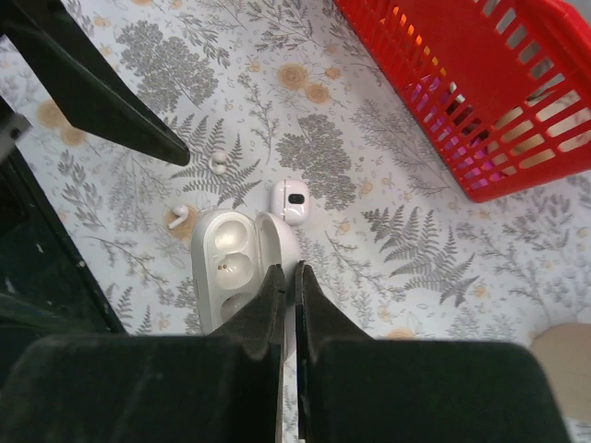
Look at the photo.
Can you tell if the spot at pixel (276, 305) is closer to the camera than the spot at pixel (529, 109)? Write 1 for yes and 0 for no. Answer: 1
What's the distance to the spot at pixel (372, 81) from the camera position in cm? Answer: 49
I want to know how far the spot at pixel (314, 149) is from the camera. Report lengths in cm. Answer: 46
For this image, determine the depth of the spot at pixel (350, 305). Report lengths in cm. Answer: 42
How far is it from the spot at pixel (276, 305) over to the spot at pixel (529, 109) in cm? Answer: 30
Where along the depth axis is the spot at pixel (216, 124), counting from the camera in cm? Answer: 46
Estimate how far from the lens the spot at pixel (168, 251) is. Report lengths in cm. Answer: 42
